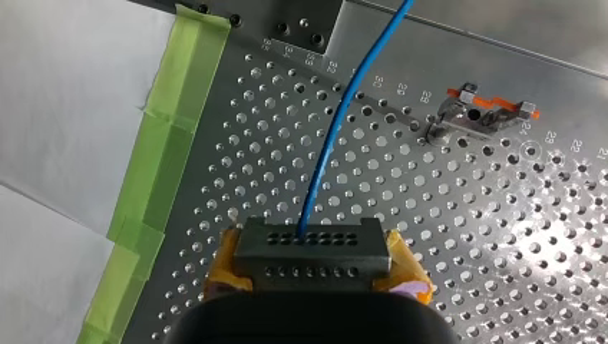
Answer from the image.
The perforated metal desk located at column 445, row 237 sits 350 mm from the camera.
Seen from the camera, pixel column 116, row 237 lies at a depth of 392 mm.
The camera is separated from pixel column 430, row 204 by 351 mm.
